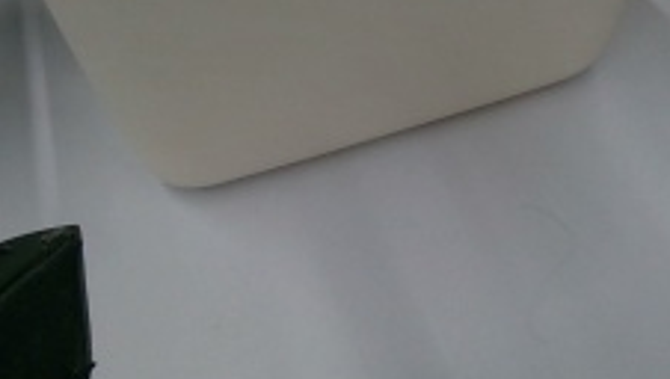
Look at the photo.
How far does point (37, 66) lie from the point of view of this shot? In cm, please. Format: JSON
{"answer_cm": 36.1}
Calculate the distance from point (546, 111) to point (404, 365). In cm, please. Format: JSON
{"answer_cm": 15.2}
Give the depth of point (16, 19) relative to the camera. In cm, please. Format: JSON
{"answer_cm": 38.5}
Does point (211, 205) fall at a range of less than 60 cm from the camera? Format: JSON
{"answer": true}
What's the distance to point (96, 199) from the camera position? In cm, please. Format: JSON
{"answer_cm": 30.7}
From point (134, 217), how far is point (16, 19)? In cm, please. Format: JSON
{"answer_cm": 17.2}
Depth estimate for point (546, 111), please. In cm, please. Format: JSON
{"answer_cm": 32.4}
